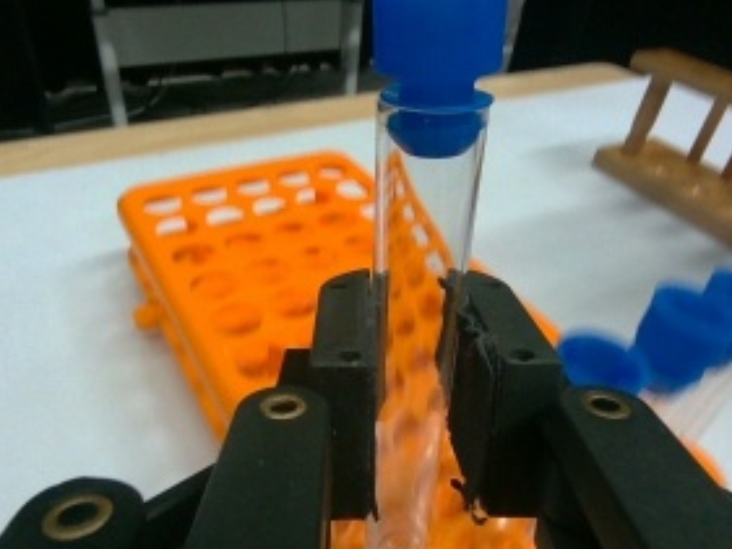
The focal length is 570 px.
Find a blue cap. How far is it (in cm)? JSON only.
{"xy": [691, 323], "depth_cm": 10.4}
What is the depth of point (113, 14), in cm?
150.2
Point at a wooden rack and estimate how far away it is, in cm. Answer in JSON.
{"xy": [730, 209], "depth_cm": 37.6}
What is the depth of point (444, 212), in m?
0.068
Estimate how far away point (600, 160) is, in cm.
43.4
